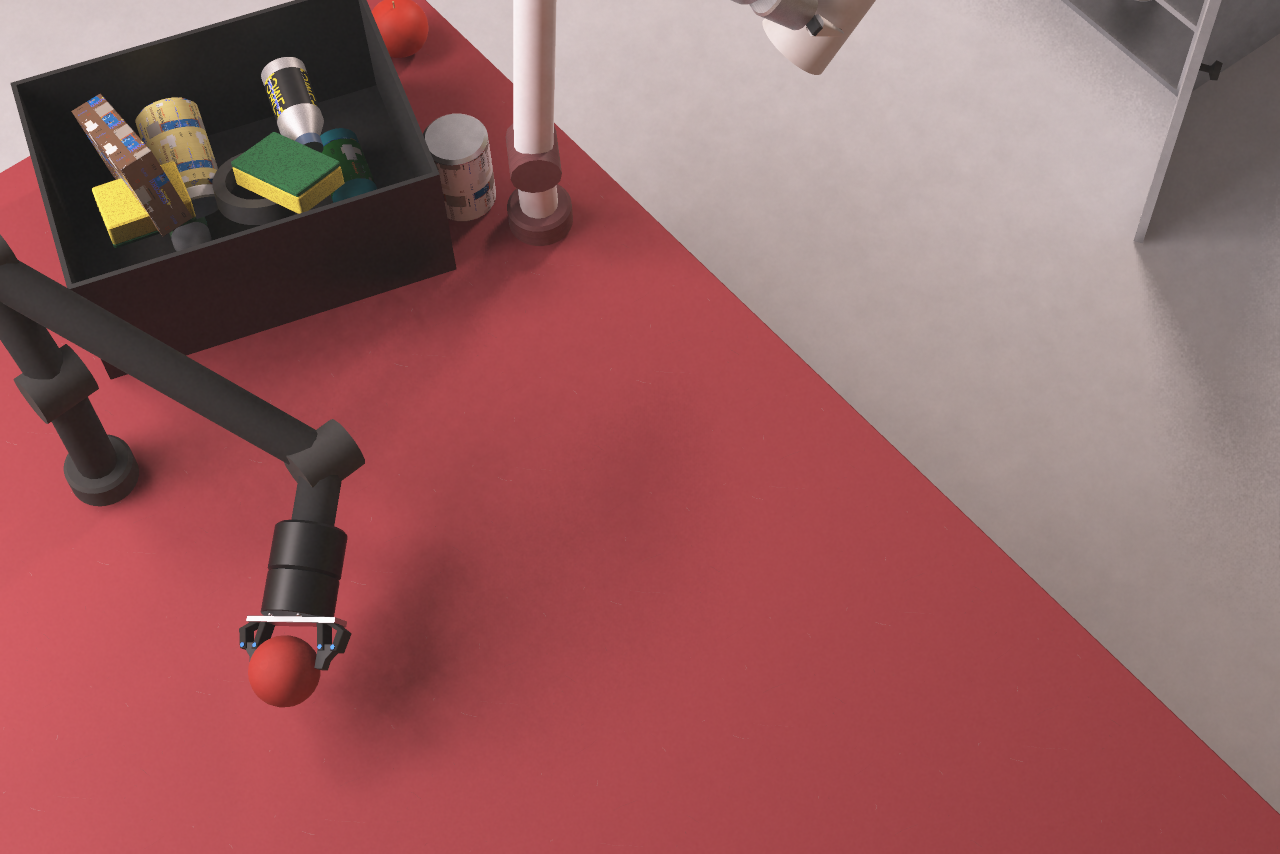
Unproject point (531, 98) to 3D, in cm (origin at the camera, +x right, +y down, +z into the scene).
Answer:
(-11.3, -34.1, 201.4)

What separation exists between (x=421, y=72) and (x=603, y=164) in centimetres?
74.6

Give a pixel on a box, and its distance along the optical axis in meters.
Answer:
(132, 163), 2.009 meters

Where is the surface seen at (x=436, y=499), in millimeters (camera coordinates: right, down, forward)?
(-214, 76, 2040)

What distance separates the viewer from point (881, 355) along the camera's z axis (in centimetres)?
286.6

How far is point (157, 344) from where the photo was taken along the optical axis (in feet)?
6.074

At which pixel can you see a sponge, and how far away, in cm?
(288, 173), 207.1 cm

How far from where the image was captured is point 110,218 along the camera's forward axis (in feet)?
6.738

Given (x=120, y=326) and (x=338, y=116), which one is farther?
(x=338, y=116)

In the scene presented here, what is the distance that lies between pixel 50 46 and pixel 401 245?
1387mm

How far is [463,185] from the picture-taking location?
217.0 centimetres

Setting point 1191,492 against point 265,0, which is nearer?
point 1191,492

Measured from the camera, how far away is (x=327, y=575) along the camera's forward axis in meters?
1.850

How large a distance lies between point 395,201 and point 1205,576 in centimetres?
127.9

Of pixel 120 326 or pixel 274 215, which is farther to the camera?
pixel 274 215

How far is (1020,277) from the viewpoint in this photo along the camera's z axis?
293.2cm

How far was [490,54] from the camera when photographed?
319.3 cm

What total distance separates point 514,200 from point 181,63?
0.406m

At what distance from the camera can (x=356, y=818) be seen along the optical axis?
1860mm
